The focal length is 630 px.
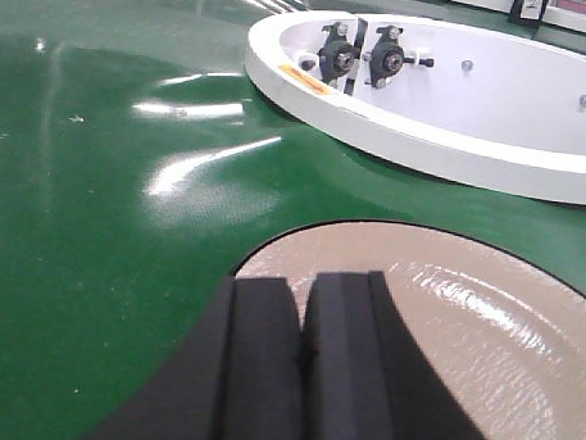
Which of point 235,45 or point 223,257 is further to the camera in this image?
point 235,45

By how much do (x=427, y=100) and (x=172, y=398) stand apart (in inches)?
40.62

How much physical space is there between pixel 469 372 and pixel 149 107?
39.2 centimetres

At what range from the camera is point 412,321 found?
0.337m

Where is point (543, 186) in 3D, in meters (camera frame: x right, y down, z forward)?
(0.215, -0.029, 0.540)

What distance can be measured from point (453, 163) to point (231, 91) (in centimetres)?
25.1

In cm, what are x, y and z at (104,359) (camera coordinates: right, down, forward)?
(-8.9, 6.6, 30.6)

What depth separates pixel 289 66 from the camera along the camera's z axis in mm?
654

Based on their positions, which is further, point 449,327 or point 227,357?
point 449,327

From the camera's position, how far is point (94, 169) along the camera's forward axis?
46.3cm

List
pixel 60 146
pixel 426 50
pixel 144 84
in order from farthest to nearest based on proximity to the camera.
pixel 426 50 → pixel 144 84 → pixel 60 146

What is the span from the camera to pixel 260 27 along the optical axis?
2.491ft

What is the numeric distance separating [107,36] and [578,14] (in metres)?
1.134

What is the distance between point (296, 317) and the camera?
0.352ft

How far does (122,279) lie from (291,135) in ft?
0.878

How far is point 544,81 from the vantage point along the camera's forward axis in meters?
1.000

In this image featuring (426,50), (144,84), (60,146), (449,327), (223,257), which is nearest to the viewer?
(449,327)

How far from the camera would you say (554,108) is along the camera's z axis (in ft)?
3.278

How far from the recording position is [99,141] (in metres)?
0.505

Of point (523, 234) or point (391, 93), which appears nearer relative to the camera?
point (523, 234)

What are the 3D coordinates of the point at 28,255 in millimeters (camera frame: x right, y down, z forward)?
(-150, 20, 364)

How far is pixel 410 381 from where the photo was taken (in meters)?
0.089

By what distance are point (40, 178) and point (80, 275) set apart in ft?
0.379
